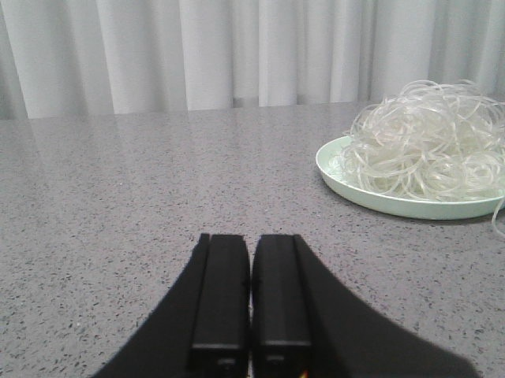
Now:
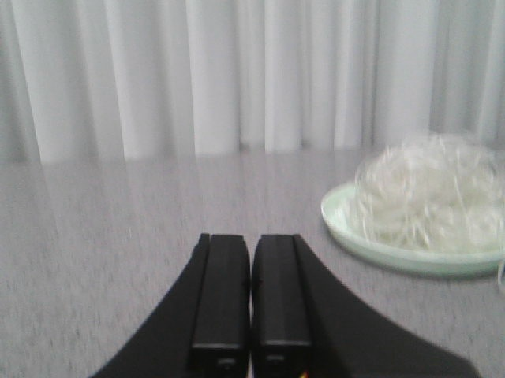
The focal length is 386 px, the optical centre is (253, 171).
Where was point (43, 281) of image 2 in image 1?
[34, 232]
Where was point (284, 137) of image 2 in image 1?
[278, 89]
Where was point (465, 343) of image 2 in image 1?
[457, 284]
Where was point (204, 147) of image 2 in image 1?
[196, 101]
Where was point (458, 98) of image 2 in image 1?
[457, 46]
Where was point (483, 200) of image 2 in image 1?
[480, 145]
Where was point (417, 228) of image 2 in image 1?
[413, 176]
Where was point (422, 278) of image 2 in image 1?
[416, 223]
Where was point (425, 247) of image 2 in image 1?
[420, 193]
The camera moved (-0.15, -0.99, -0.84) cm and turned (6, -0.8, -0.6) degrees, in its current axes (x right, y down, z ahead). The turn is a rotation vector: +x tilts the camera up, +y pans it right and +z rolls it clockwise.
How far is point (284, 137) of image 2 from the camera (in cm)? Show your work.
Same point in image 1: (278, 89)
Lens distortion: small
Without the rotation = (278, 89) rotated by (-6, 0.8, 0.6) degrees = (284, 131)
Parallax in y = 131 − 137 = -6 px, too small to triangulate
Depth ≈ 71.8 cm
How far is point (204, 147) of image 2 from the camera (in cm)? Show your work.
Same point in image 1: (196, 101)
Lens distortion: small
Without the rotation = (196, 101) rotated by (-6, 0.8, 0.6) degrees = (203, 142)
Parallax in y = 142 − 147 = -5 px, too small to triangulate
Depth ≈ 71.1 cm
